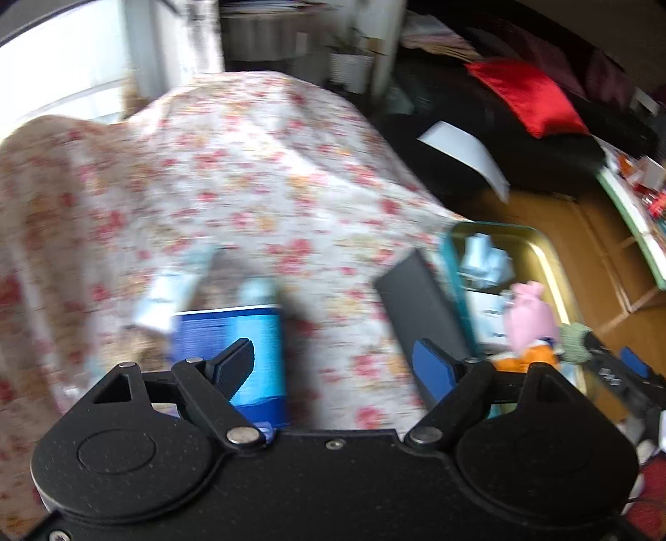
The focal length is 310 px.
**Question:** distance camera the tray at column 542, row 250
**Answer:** about 16.3in

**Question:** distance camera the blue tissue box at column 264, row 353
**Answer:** about 9.1in

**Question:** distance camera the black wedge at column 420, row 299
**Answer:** about 11.3in

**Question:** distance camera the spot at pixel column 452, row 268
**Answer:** about 14.2in

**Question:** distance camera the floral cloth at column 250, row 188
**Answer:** about 16.0in

